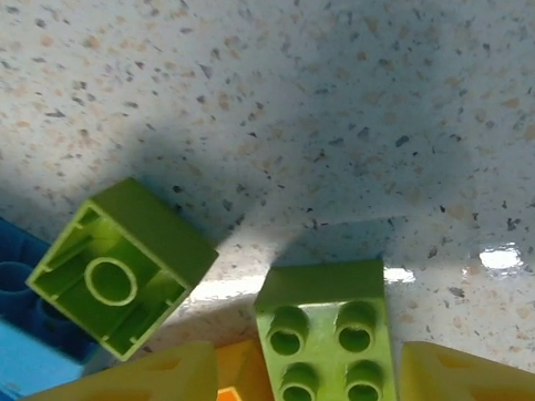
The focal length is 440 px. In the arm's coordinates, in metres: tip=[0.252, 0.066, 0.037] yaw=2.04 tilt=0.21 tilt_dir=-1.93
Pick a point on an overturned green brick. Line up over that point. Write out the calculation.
Overturned green brick: at (121, 267)
Spot straight below the gripper: (313, 333)
Error right in the image ≈ -0.049 m
Error up in the image ≈ 0.012 m
Image right, in the arm's axes = (cos(yaw), sin(yaw)) = (cos(2.04), sin(2.04)) = (-0.452, 0.892)
Image up, in the arm's axes = (-sin(yaw), cos(yaw)) = (-0.892, -0.452)
Move = error right × image right + error up × image up = -0.049 × (-0.452, 0.892) + 0.012 × (-0.892, -0.452) = (0.011, -0.049) m
Goal = tip + move = (0.252, 0.066) + (0.011, -0.049) = (0.263, 0.017) m
Length of the move = √(0.011² + (-0.049)²) = 0.050 m
Lined up to begin with (within 0.02 m)? 0.050 ≥ 0.02, so no
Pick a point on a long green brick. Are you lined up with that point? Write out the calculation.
Long green brick: at (335, 386)
Spot straight below the gripper: (313, 333)
Error right in the image ≈ 0.005 m
Error up in the image ≈ -0.016 m
Image right, in the arm's axes = (cos(yaw), sin(yaw)) = (cos(2.04), sin(2.04)) = (-0.452, 0.892)
Image up, in the arm's axes = (-sin(yaw), cos(yaw)) = (-0.892, -0.452)
Move = error right × image right + error up × image up = 0.005 × (-0.452, 0.892) + (-0.016) × (-0.892, -0.452) = (0.012, 0.012) m
Goal = tip + move = (0.252, 0.066) + (0.012, 0.012) = (0.264, 0.078) m
Length of the move = √(0.012² + 0.012²) = 0.017 m
Lined up (within 0.02 m)? 0.017 < 0.02, so yes
